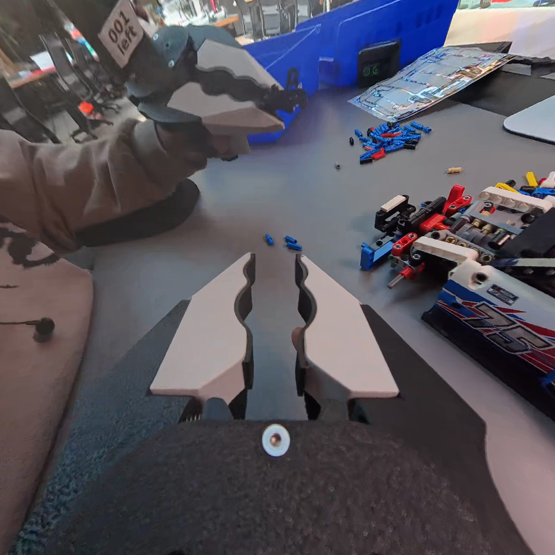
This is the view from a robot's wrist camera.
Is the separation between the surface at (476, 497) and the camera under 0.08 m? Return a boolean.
true
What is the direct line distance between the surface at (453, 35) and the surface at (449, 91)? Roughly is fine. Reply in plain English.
~4.01 m
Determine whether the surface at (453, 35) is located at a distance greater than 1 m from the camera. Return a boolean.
true
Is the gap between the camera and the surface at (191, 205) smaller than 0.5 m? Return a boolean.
true
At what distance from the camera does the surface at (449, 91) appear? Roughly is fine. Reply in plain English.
0.35 m.
